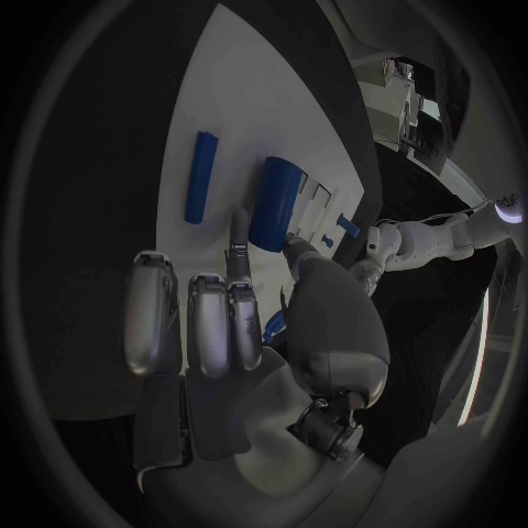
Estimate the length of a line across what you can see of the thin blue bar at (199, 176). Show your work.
Real span ≈ 5.2 cm
Opposite edges: (190, 223), (209, 133)
Apparent span = √((209 − 190)² + (223 − 133)²) = 92 px
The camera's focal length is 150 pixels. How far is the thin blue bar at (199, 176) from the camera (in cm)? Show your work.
Distance = focal length × real span / apparent span = 150 × 5.2 / 92 = 8.5 cm
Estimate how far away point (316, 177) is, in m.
0.174
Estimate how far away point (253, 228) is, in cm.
11.8
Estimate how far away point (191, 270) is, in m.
0.134
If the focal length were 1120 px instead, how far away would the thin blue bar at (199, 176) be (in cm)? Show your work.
Distance = focal length × real span / apparent span = 1120 × 5.2 / 92 = 63.3 cm
